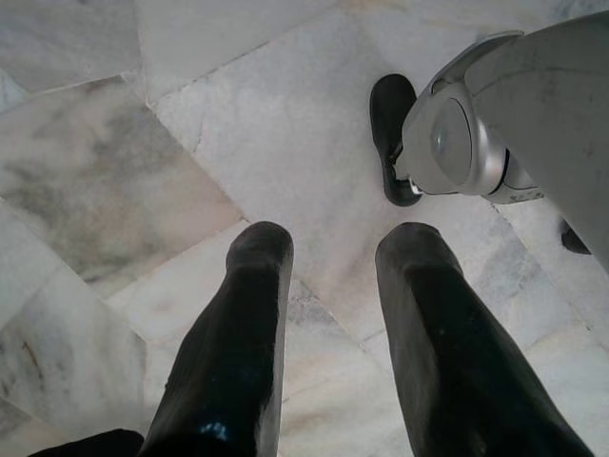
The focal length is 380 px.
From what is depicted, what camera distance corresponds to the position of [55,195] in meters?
0.61

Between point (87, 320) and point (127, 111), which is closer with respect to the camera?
point (127, 111)

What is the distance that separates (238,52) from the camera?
0.53m

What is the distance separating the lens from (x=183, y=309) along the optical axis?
0.64 metres

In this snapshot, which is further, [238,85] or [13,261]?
[13,261]

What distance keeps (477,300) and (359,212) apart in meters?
0.51

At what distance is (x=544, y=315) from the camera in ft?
2.05

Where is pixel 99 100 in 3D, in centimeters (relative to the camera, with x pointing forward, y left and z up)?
(55.8, 30.4, 19.3)

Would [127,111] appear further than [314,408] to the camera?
No

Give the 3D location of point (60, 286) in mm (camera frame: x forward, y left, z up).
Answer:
(651, 422, -97)

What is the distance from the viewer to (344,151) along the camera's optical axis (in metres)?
0.56

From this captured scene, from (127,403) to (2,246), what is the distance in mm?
355

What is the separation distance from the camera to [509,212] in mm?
586

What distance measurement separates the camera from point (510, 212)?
58.6 cm

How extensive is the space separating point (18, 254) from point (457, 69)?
0.73 metres

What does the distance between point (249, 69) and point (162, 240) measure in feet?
0.97

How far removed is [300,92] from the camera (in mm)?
545

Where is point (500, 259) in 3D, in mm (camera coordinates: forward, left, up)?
(606, -316, -47)

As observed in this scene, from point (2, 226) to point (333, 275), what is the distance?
0.56 meters

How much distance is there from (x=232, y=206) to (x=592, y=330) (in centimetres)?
63.4

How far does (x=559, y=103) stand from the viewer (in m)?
0.14
